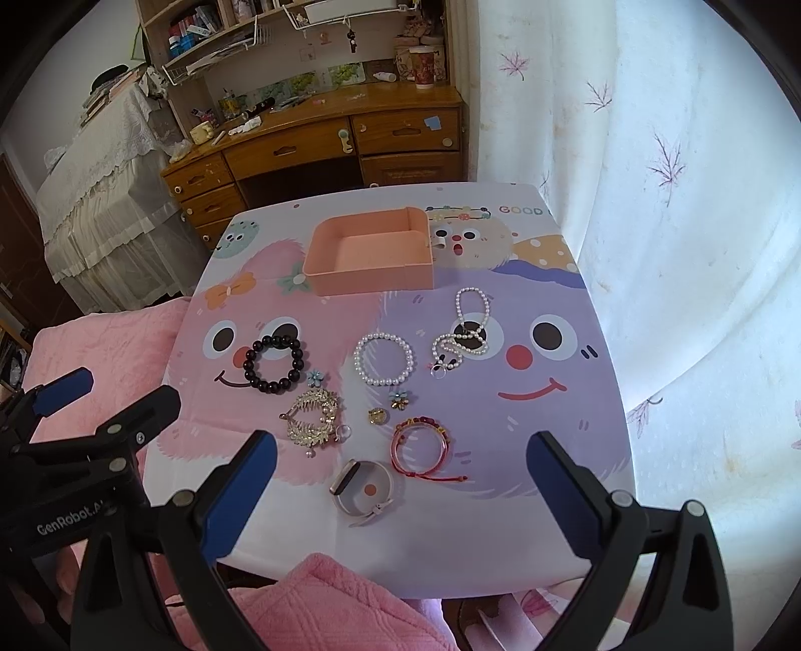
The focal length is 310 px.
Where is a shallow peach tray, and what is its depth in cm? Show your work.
Pixel: (365, 252)
Edge pixels: (306, 255), (430, 247)
Apparent span = √((430 − 306)² + (255 − 247)²) = 124 px
True span ≈ 18.6 cm
Distance = focal length × true span ÷ apparent span = 310 × 18.6 ÷ 124 = 46.5 cm
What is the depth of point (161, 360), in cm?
59.2
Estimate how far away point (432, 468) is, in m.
0.30
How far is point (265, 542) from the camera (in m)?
0.27
